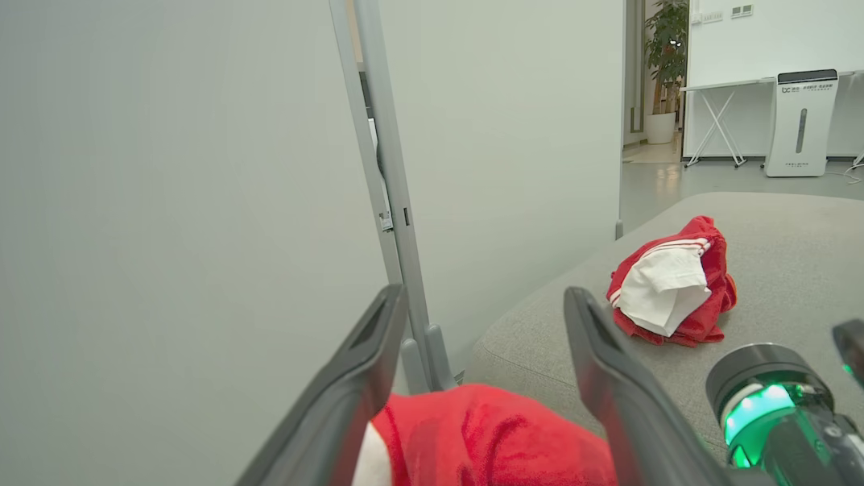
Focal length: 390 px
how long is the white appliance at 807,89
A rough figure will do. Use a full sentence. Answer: The longest visible dimension of the white appliance at 807,89 is 0.7 meters.
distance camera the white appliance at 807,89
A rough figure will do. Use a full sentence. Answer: The white appliance at 807,89 appears at a camera distance of 2.5 meters.
